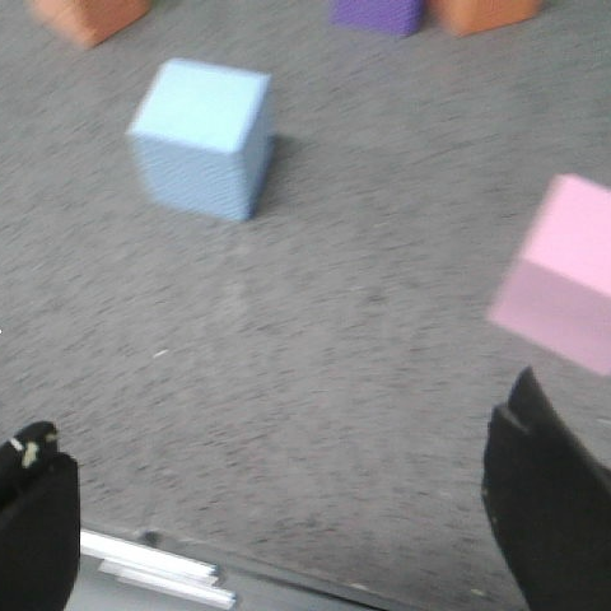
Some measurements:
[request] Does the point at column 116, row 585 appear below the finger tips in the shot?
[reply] Yes.
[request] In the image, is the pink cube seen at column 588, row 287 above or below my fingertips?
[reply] Above.
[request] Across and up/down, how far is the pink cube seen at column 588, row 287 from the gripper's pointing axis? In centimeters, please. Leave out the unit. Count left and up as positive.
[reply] (-13.7, -2.4)
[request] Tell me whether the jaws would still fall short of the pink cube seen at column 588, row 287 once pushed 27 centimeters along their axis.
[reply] No.
